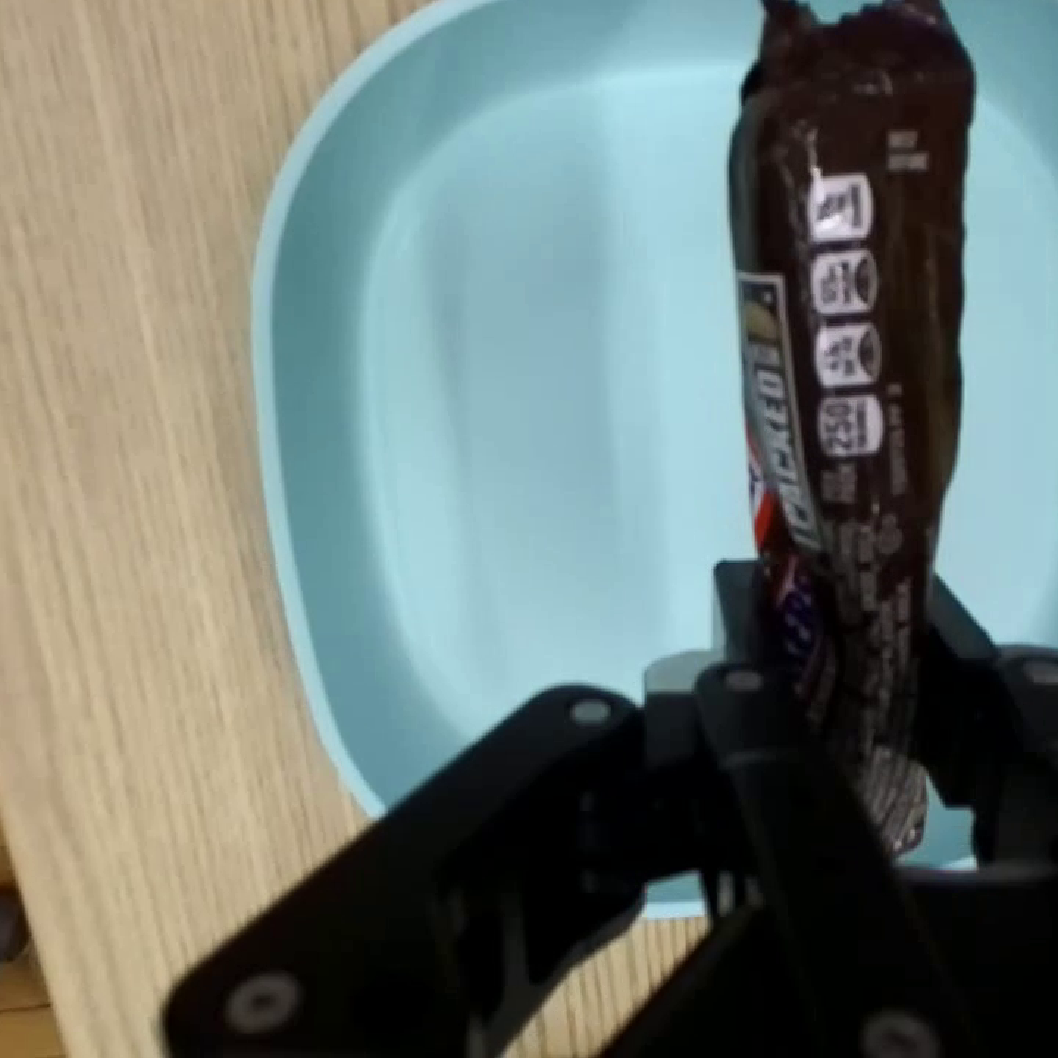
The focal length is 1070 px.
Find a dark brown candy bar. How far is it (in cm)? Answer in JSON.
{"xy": [861, 83], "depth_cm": 11.5}
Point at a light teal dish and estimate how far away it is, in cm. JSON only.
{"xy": [501, 443], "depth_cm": 22.7}
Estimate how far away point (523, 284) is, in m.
0.220
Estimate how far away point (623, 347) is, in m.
0.225
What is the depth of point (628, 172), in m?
0.217
